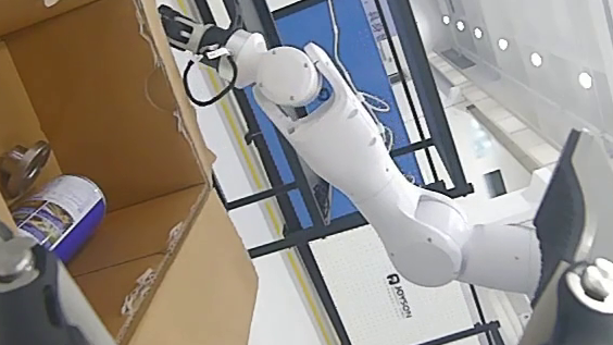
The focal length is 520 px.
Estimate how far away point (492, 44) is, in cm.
684.0
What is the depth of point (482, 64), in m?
6.846
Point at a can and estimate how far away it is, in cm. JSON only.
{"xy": [64, 210], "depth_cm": 45.1}
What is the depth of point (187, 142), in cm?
55.8
